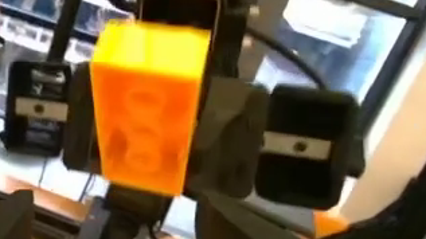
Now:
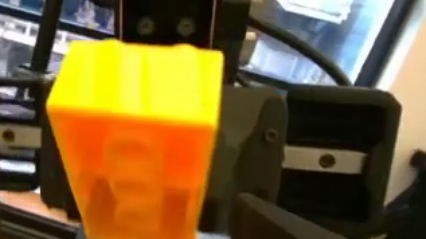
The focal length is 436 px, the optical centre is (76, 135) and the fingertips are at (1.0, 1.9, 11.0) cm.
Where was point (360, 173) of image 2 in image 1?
[327, 159]
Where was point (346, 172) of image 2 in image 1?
[314, 157]
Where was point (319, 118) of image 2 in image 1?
[297, 113]
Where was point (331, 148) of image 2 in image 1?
[304, 136]
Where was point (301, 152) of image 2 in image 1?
[279, 138]
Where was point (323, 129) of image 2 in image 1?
[299, 123]
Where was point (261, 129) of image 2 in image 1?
[246, 113]
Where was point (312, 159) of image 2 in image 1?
[287, 145]
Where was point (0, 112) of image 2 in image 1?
[32, 90]
